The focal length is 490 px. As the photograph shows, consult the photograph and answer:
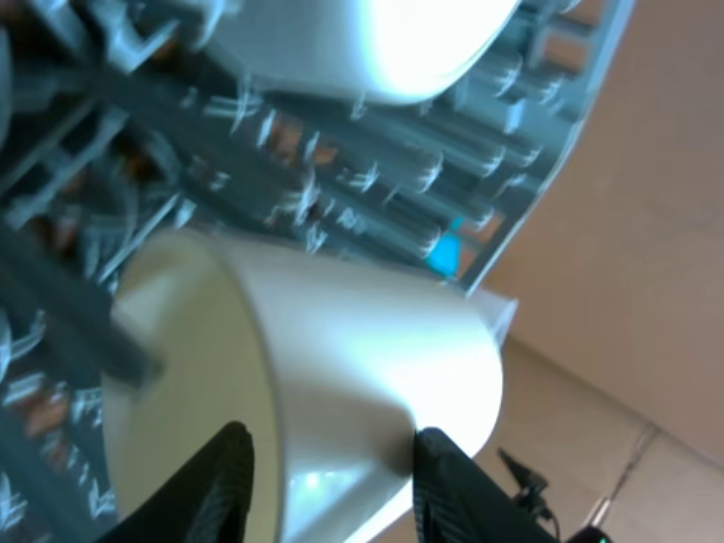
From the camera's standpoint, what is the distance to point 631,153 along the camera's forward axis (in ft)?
1.923

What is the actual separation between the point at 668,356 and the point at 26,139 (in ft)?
3.254

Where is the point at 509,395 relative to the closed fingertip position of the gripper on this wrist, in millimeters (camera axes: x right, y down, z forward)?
(366, 272, 1130)

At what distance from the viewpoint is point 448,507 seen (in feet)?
0.227

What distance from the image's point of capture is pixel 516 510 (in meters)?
0.063

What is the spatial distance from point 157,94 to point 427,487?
4.67 inches

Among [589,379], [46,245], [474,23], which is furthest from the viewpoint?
[589,379]

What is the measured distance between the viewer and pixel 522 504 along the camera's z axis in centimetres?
75.9

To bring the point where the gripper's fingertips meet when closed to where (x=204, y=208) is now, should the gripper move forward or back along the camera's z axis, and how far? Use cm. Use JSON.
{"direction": "forward", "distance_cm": 8.2}

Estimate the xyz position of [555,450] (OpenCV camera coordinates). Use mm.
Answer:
(452, 419, 1169)

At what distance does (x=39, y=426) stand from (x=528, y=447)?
46.12 inches

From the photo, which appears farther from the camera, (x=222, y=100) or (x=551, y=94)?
(x=551, y=94)

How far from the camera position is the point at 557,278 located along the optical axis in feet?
2.978

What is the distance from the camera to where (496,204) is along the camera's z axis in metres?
0.349

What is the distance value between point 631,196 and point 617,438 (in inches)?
29.45

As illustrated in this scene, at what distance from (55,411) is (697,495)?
1.321 m

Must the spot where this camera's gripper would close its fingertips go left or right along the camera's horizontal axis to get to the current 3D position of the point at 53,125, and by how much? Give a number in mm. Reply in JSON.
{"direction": "left", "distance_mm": 78}

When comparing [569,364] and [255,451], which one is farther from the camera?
[569,364]

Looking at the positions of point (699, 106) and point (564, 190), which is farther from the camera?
point (564, 190)

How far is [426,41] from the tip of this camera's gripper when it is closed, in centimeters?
8.9

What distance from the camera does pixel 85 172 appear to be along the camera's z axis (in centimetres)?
14.6

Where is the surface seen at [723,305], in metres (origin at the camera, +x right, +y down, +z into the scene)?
(0.488, 0.046, 0.687)

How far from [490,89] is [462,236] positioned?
4.07 inches

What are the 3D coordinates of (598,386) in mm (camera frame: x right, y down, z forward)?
(549, 269, 1170)

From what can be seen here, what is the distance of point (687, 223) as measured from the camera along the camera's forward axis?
61.5cm

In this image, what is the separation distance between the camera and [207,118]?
0.125 meters

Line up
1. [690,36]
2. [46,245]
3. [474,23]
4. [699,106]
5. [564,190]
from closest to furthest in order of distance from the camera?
[474,23], [46,245], [690,36], [699,106], [564,190]
